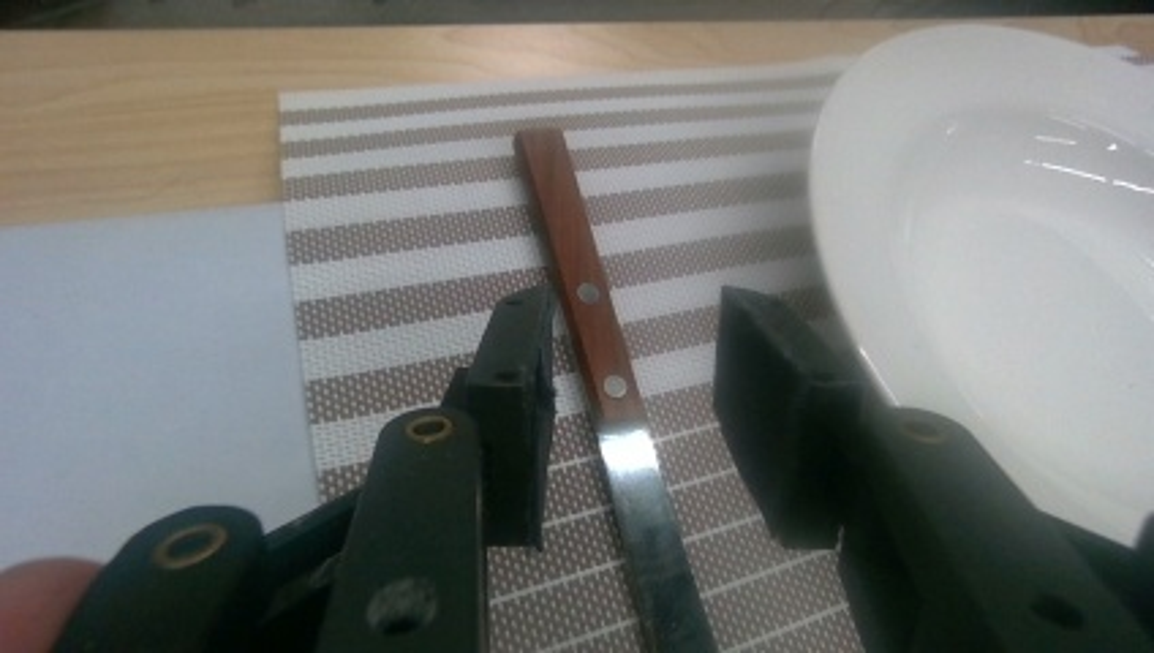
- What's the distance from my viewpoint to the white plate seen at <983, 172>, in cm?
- It's roughly 20.8 cm from the lens.
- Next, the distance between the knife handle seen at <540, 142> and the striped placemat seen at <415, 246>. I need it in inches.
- My estimate is 2.0 in.
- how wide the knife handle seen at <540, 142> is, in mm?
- About 14 mm.
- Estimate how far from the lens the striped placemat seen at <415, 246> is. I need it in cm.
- The striped placemat seen at <415, 246> sits about 16.8 cm away.
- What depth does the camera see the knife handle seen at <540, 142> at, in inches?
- It's about 7.3 in away.
